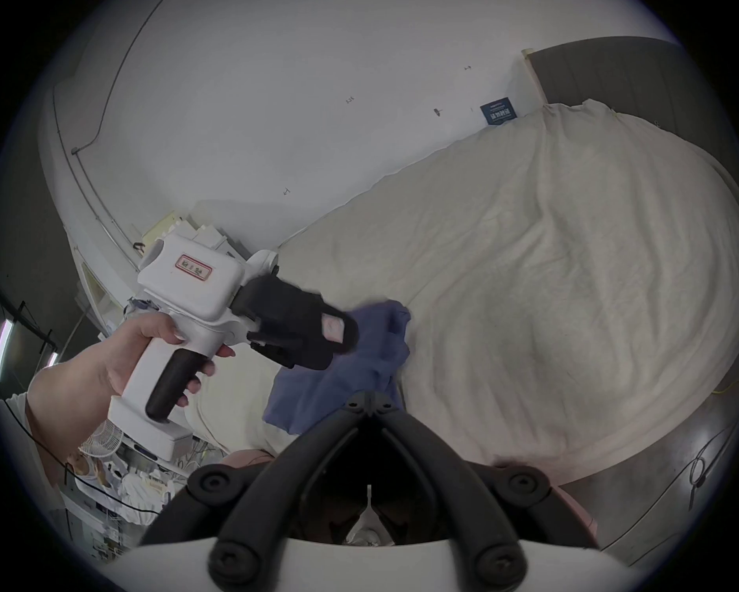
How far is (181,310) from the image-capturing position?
14.1cm

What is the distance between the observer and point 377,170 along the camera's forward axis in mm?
1097

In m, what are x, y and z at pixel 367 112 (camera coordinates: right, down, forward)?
(-0.013, -0.929, 0.884)

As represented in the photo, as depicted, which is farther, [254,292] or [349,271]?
[349,271]

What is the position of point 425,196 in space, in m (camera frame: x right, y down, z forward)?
(0.151, -0.265, 0.548)

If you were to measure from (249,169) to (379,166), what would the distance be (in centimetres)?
83.4

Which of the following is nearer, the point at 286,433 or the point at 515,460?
the point at 515,460

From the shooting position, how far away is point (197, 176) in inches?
46.01

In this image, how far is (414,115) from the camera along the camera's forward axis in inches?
34.01

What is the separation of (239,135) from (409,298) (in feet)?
4.774

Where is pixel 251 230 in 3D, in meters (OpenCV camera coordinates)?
(-0.880, -0.486, 1.476)

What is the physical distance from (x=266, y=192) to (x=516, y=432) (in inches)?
62.36

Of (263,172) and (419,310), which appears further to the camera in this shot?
(263,172)

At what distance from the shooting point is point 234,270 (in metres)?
0.166

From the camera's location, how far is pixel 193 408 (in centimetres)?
59.5

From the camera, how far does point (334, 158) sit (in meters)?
1.080

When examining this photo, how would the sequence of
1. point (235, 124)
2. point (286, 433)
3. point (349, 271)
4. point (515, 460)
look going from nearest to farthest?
1. point (515, 460)
2. point (286, 433)
3. point (349, 271)
4. point (235, 124)

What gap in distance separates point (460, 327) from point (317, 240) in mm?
753

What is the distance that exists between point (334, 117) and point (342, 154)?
21.9 cm

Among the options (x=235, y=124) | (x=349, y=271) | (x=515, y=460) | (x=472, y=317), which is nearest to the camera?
(x=515, y=460)

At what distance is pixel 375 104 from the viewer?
847mm

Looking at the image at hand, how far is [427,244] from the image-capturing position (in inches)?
15.87

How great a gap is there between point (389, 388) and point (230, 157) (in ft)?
5.270
